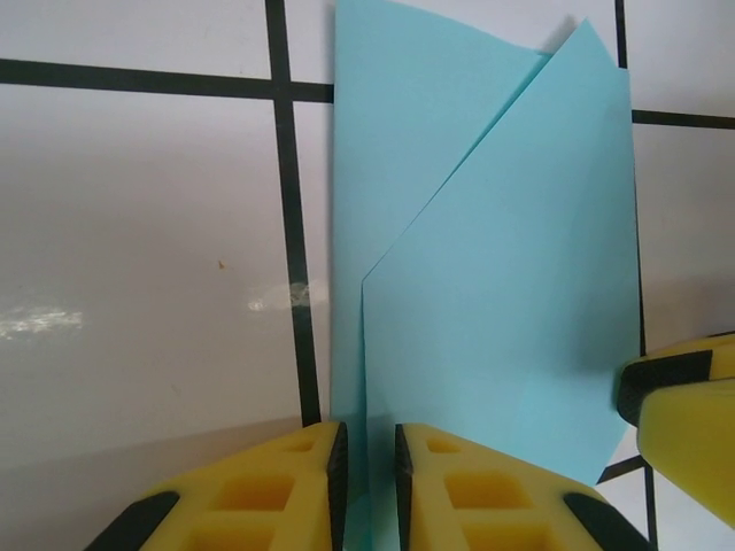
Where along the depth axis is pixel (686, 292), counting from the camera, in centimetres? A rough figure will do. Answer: 14 cm.
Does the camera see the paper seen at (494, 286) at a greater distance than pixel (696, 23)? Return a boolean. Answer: False
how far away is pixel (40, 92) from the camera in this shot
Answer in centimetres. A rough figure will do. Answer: 7 cm.
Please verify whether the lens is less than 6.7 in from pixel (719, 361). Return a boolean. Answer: True
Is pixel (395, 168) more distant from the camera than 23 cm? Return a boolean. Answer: False
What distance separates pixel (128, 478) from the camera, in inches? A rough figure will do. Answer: 3 in.
